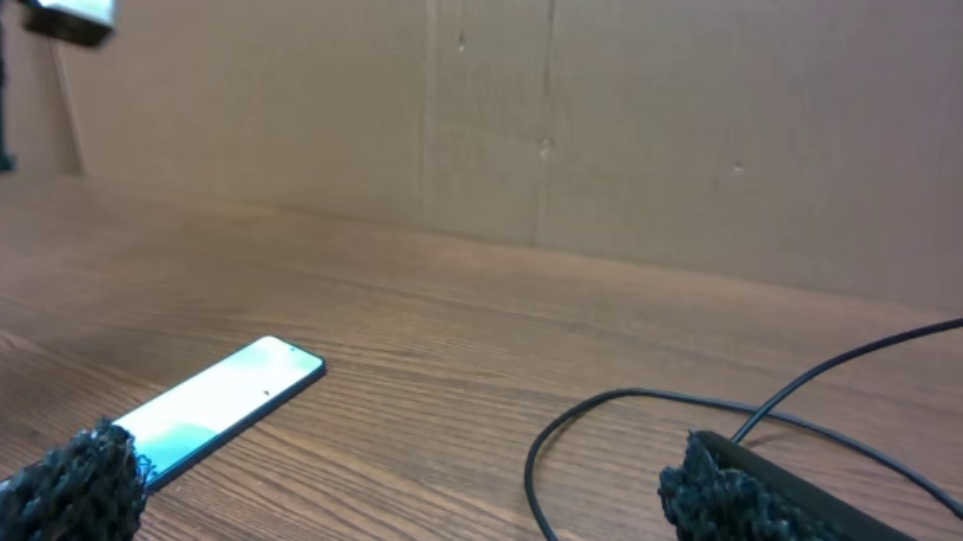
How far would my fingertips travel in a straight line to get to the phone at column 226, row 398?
340 mm
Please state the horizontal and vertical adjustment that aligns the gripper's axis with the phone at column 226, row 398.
left by 141 mm and down by 188 mm
